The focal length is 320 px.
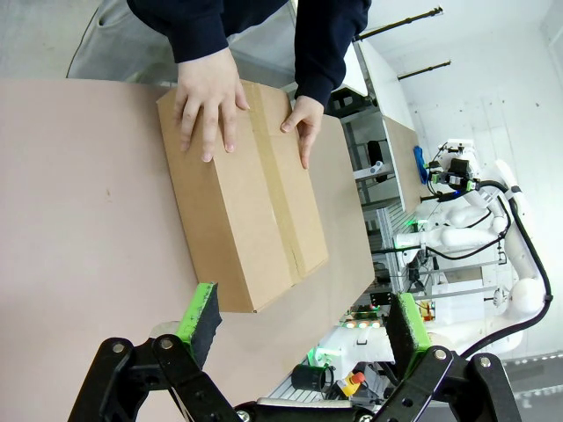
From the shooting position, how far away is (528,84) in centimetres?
225.2

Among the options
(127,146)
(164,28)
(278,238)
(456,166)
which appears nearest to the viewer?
(164,28)

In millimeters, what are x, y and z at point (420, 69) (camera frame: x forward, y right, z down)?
(2556, 1291, -1357)

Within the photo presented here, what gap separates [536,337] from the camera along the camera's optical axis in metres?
2.527

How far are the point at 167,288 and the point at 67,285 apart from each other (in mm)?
155

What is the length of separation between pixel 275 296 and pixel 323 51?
1.491ft

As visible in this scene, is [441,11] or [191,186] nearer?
[191,186]

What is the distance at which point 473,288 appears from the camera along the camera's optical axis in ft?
5.716

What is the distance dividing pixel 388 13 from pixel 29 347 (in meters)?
3.164

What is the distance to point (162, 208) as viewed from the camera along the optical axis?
1.515 feet

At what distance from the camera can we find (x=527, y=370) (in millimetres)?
2414

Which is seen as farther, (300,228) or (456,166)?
(456,166)

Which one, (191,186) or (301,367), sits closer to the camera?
(191,186)

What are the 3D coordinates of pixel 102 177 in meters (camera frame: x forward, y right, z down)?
(0.387, -0.245, -0.053)

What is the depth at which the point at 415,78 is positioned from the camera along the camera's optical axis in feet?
9.552

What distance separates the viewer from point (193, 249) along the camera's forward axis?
1.573 ft

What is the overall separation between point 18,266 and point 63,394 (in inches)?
6.39

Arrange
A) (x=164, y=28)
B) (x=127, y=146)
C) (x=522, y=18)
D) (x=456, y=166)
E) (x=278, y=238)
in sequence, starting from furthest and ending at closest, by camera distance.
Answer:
1. (x=522, y=18)
2. (x=456, y=166)
3. (x=278, y=238)
4. (x=127, y=146)
5. (x=164, y=28)

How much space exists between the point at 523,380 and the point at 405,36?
3.776m

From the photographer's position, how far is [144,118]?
455 mm

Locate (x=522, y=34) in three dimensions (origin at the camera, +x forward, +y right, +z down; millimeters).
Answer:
(2126, 2386, -1802)

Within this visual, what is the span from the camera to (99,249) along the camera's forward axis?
368 mm

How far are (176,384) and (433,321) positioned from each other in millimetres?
2225
